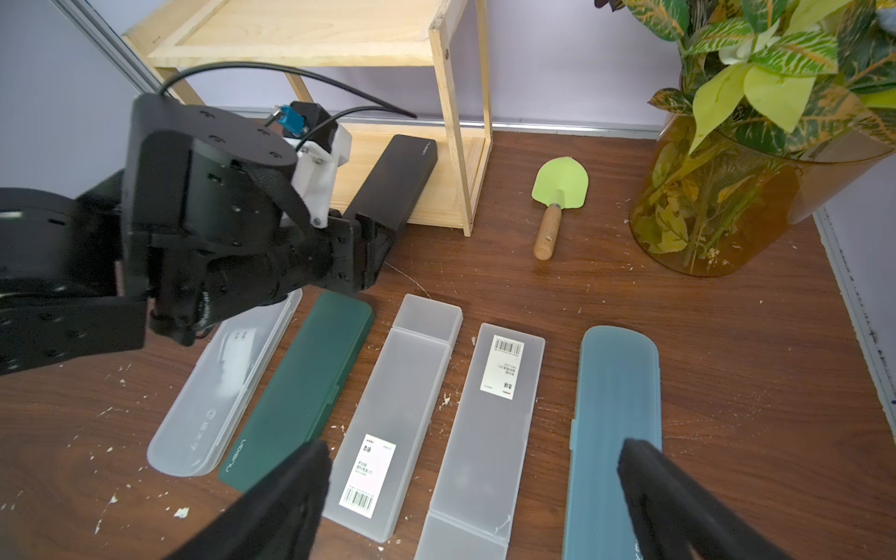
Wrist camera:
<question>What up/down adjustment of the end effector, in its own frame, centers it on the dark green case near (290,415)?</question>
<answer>7.0 inches down</answer>
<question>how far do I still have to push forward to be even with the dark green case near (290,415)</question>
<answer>about 6.8 inches</answer>
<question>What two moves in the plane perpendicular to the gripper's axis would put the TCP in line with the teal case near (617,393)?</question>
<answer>5.9 inches right, 5.5 inches down</answer>
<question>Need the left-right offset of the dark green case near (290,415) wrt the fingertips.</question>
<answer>7.2 inches left</answer>
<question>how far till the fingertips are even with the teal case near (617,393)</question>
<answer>about 6.6 inches</answer>
